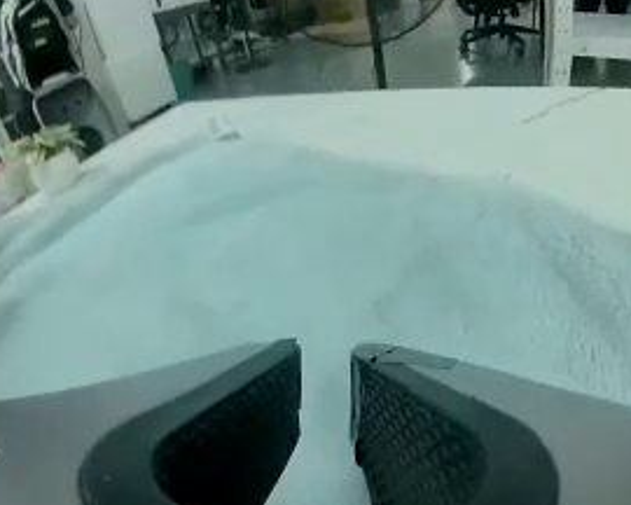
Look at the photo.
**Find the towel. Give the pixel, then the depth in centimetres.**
[515, 248], 17.3 cm

